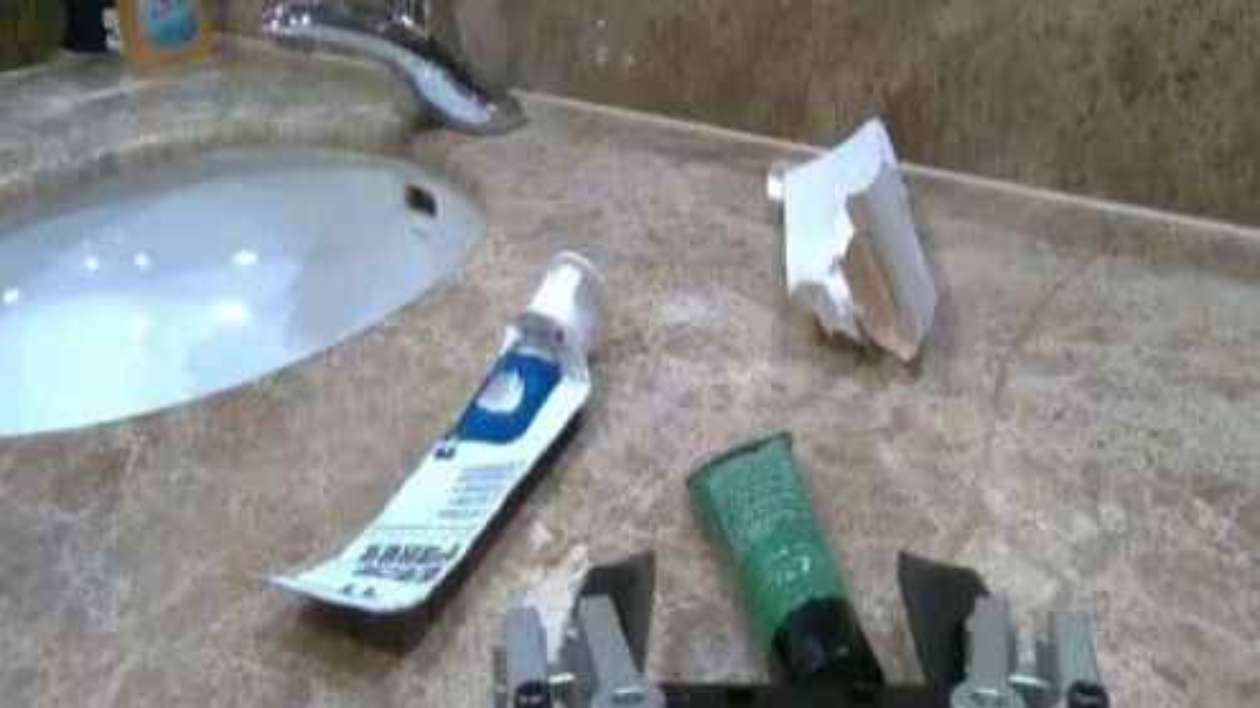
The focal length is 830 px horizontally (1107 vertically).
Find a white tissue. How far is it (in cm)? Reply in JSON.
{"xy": [859, 266], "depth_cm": 31.5}
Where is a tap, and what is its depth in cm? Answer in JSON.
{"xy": [406, 36], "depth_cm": 61.6}
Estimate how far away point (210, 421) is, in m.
0.336
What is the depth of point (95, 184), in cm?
65.6
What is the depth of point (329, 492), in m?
0.291
